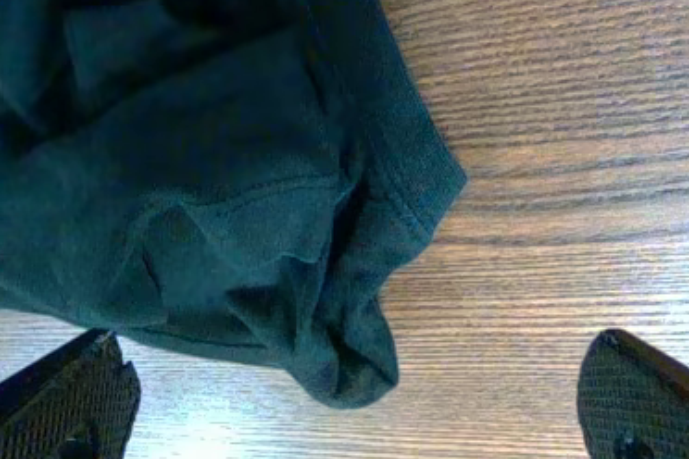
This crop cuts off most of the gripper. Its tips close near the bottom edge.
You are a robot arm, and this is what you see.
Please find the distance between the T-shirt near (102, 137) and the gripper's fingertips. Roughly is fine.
5 inches.
